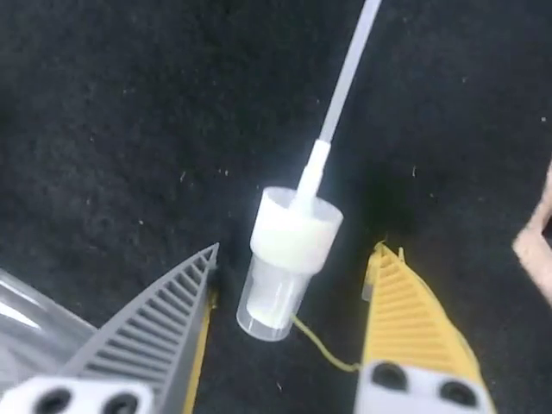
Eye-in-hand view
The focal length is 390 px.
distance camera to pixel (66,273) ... 137mm
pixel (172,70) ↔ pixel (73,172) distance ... 48mm
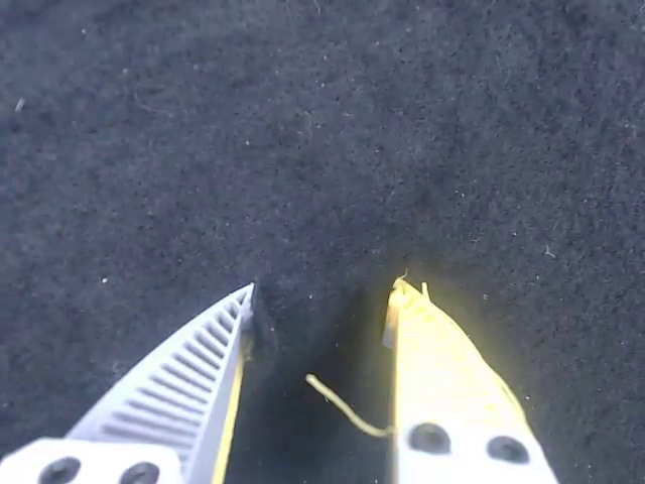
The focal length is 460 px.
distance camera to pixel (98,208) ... 116mm
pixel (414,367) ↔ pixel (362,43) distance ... 86mm
